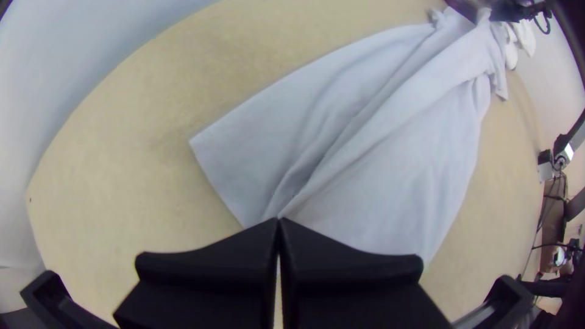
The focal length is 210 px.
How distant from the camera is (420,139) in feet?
0.582

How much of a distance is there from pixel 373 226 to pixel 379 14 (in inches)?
11.39

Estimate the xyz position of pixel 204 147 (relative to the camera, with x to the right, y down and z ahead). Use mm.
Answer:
(-62, -18, 170)

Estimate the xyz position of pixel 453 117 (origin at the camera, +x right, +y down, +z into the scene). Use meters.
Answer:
(0.215, -0.062, 0.184)

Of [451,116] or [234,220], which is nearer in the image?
[234,220]

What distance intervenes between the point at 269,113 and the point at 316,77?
2.27 inches

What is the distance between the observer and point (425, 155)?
0.572ft

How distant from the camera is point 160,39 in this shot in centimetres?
19.1

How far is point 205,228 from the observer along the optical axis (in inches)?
6.25

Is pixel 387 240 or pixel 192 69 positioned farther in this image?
pixel 192 69

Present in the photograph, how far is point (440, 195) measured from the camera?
16.8cm

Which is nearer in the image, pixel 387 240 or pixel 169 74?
pixel 387 240

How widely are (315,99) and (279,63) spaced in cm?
5.4

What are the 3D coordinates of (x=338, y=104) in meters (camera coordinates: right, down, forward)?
(0.055, -0.058, 0.178)

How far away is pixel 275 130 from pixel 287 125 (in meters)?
0.011

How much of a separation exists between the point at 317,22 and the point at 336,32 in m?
0.027

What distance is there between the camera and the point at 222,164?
0.546 feet

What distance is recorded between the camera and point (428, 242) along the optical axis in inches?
6.33

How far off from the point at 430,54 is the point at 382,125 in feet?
0.528

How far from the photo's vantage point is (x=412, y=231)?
0.161m

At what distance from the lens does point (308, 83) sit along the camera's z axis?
0.179 meters
